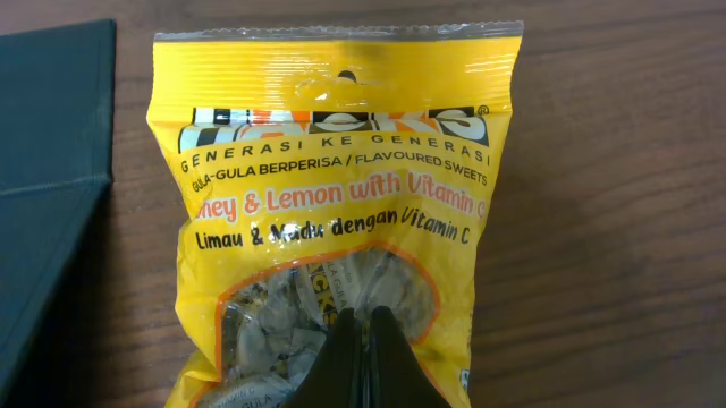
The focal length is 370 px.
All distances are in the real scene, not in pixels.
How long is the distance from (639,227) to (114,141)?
0.205 metres

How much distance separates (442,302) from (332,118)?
0.211ft

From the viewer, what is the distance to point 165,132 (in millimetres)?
114

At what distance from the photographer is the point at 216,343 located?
99mm

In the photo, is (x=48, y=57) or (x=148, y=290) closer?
(x=148, y=290)

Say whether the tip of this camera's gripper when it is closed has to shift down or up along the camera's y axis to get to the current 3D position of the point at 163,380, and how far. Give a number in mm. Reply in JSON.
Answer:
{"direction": "down", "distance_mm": 24}

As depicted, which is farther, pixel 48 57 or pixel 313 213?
pixel 48 57

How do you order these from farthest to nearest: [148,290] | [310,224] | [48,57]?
[48,57]
[148,290]
[310,224]

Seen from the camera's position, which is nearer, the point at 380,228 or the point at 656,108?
the point at 380,228

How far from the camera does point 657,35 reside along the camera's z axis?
158 millimetres

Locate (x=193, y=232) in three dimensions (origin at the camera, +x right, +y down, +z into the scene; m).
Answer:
(-0.047, 0.009, 0.103)

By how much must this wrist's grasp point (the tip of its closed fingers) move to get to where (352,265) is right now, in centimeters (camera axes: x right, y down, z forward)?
(-0.2, -1.8, 0.4)

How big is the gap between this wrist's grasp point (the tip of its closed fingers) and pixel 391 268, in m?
0.020

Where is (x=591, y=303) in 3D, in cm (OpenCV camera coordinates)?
(8.0, 3.5, 12.6)

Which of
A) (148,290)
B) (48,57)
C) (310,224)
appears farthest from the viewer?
(48,57)

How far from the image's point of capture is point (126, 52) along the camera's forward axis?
0.161 m

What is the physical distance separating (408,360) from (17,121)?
7.17 inches

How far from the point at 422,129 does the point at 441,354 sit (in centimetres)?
6.4

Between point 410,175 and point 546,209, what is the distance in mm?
66

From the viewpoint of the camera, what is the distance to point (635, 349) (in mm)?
121

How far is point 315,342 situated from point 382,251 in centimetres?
3.0

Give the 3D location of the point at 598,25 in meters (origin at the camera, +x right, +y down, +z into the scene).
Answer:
(0.105, -0.078, 0.160)

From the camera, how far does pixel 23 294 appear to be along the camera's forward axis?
108 mm

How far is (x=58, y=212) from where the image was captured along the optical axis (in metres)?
0.133

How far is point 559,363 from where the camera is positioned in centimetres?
12.1

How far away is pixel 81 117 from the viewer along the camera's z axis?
15.1cm

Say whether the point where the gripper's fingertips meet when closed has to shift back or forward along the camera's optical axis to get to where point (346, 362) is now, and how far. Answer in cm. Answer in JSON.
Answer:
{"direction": "back", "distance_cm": 2.4}
